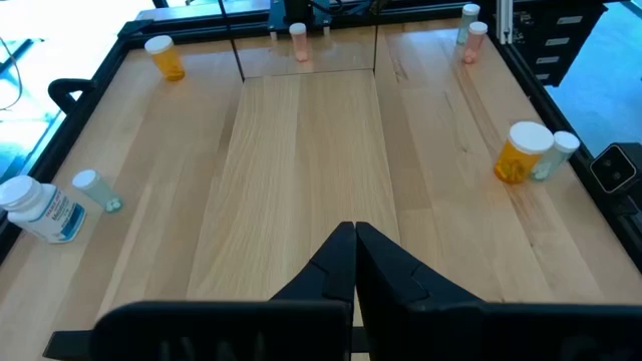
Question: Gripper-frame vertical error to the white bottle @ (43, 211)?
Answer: 0.097 m down

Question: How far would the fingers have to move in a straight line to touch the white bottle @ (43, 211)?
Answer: approx 0.413 m

